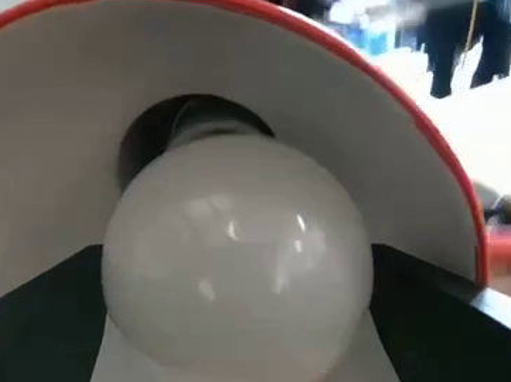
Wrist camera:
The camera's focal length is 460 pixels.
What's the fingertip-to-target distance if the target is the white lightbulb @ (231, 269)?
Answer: Close to 0.031 m.
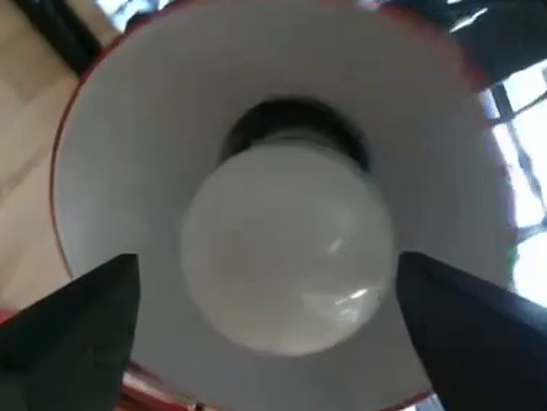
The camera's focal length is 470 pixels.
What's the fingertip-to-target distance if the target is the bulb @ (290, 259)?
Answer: Close to 0.009 m.
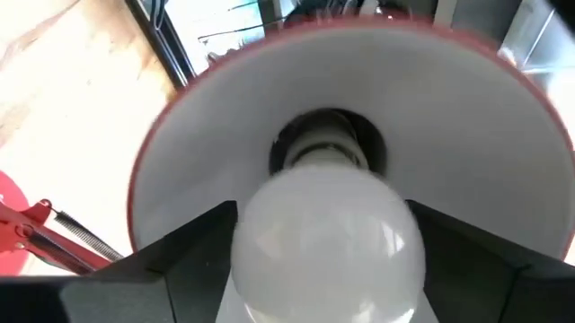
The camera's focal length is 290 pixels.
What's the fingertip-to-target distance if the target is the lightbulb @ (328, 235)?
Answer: Close to 0.035 m.
